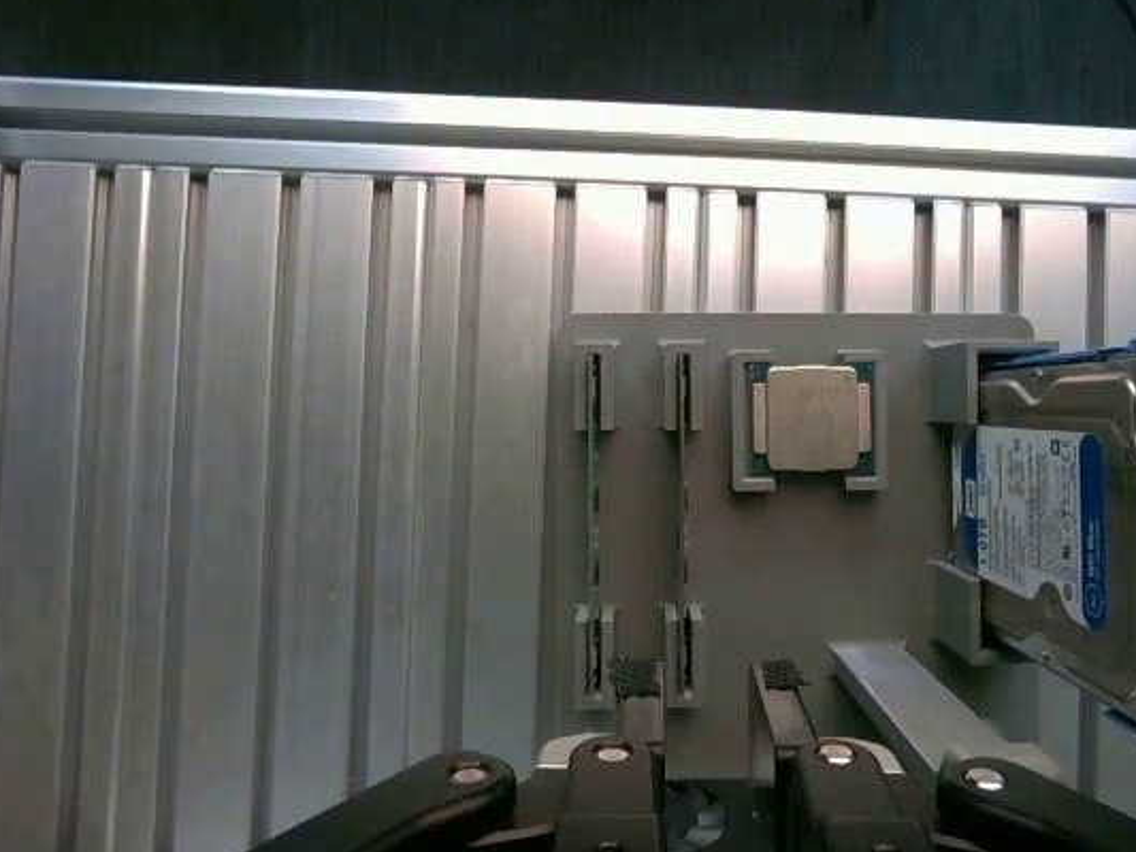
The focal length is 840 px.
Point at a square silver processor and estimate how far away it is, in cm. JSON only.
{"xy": [806, 424], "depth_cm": 34.7}
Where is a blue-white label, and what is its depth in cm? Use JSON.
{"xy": [1030, 484], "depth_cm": 28.8}
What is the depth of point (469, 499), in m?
0.360
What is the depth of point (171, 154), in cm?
36.1
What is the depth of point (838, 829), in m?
0.087
